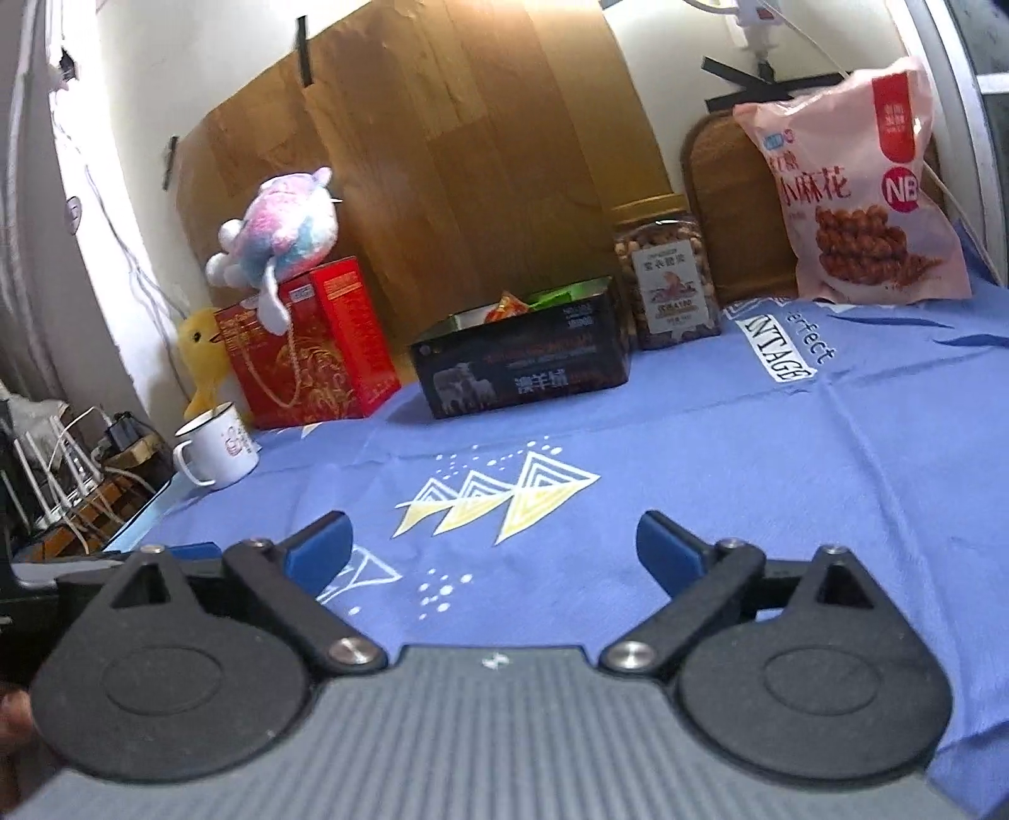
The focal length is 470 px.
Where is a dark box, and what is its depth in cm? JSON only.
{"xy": [569, 345], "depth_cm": 40.5}
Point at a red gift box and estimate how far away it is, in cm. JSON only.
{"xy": [331, 368], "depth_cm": 54.9}
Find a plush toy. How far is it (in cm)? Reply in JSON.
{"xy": [285, 231], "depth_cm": 47.2}
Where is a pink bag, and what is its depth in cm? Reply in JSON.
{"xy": [842, 149], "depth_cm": 29.5}
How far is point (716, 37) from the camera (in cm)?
36.9
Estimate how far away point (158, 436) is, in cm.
68.4
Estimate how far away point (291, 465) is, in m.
0.478
